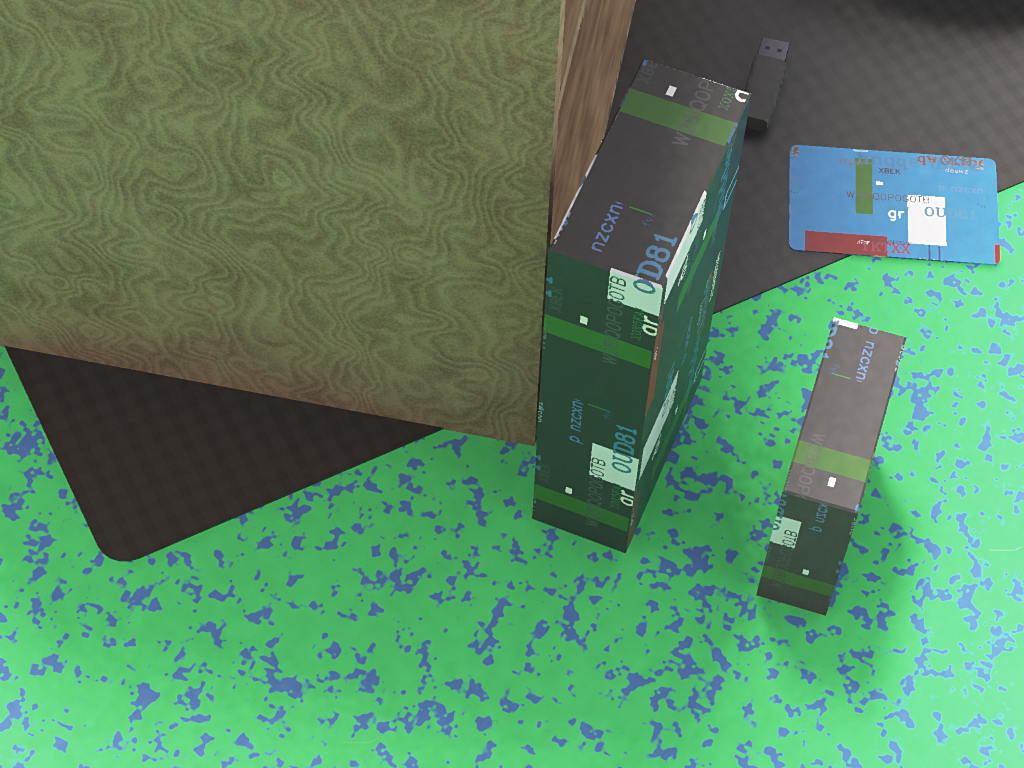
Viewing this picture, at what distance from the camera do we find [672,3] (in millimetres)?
978

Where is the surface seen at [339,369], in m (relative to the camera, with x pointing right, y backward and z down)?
(-0.065, -0.841, -0.005)

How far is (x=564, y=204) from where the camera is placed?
0.909m

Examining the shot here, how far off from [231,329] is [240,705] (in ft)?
0.457

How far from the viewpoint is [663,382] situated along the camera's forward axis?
765mm

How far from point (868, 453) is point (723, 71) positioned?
24.9 cm

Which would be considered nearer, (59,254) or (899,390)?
(59,254)

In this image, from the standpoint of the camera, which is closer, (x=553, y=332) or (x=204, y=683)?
(x=553, y=332)

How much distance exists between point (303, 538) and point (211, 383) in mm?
77

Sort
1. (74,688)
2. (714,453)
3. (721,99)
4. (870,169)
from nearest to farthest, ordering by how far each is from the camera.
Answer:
1. (721,99)
2. (74,688)
3. (714,453)
4. (870,169)

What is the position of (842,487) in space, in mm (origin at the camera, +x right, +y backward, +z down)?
(112, -761, 35)

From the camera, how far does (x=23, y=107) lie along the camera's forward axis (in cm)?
74.1

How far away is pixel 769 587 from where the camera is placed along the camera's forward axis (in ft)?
2.685

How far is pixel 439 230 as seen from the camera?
0.752m

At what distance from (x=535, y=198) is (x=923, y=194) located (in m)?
0.257

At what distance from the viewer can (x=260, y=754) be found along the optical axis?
31.11 inches

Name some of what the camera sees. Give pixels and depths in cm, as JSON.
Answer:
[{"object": "box", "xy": [633, 300], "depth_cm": 69.6}]

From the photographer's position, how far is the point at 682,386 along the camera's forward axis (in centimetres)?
82.3
